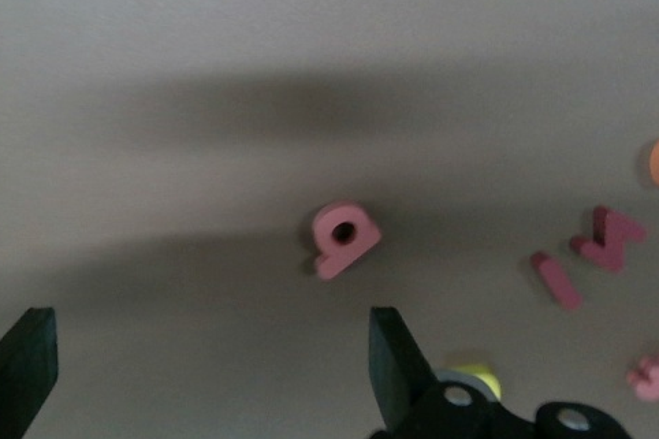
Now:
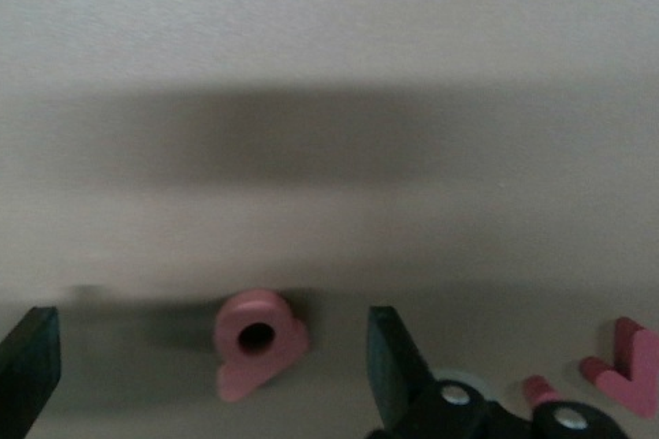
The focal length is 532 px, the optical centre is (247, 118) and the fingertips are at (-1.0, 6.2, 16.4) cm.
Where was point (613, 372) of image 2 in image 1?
[592, 243]
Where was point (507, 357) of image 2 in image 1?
[519, 241]
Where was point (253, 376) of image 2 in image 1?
[343, 260]
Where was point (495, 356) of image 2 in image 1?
[510, 241]
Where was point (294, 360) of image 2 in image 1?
[372, 246]
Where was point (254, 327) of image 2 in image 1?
[342, 226]
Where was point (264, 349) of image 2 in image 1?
[350, 240]
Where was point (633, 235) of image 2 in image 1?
[603, 148]
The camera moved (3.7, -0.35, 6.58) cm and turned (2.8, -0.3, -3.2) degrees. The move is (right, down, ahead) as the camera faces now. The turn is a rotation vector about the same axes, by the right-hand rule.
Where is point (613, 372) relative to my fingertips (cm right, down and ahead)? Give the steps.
In image 1: (592, 243)
Lens distortion: small
Corrected for the turn = (592, 243) rotated by (-2.8, 0.3, 3.2) degrees = (592, 291)
Disparity in y = 291 - 372 = -81 px
Pixels from centre = 291 - 118 = 173 px
Depth = (focal length · move down - pixels from centre · move ahead) / disparity = (532 · (-0.35) - 173 · 6.58) / (-81) = (-186.2 - 1138.34) / (-81) = -1324.54 / (-81) = 16.4 cm
Right of the camera = (x - centre x) · depth / focal length = (613 - 247) · 16.4 / 532 = 11.3 cm
Down from the camera = (y - centre y) · depth / focal length = (372 - 118) · 16.4 / 532 = 7.8 cm
Offset = (right, down, depth) - fingertips = (11.3, 7.8, 16.4) - (-1.0, 6.2, 16.4) = (12.3, 1.6, 0.0) cm
Between the fingers? no
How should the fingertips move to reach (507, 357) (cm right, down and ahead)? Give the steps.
In image 1: (519, 241)
Lens distortion: small
Corrected for the turn = (519, 241) rotated by (-2.8, 0.3, 3.2) degrees = (518, 284)
Disparity in y = 284 - 357 = -73 px
Pixels from centre = 284 - 118 = 166 px
Depth = (focal length · move down - pixels from centre · move ahead) / disparity = (532 · (-0.35) - 166 · 6.58) / (-73) = (-186.2 - 1092.28) / (-73) = -1278.48 / (-73) = 17.5 cm
Right of the camera ≈ 8.7 cm
Down from the camera ≈ 8.0 cm
Offset = (right, down, depth) - fingertips = (8.7, 8.0, 17.5) - (-1.0, 6.2, 16.4) = (9.7, 1.8, 1.1) cm
Between the fingers? no
